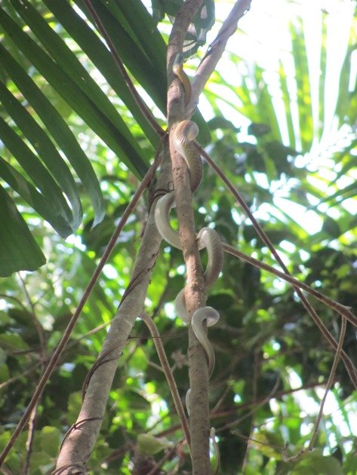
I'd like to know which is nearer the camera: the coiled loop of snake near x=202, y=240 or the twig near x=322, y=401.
The coiled loop of snake.
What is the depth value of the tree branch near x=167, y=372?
Approx. 168 cm.
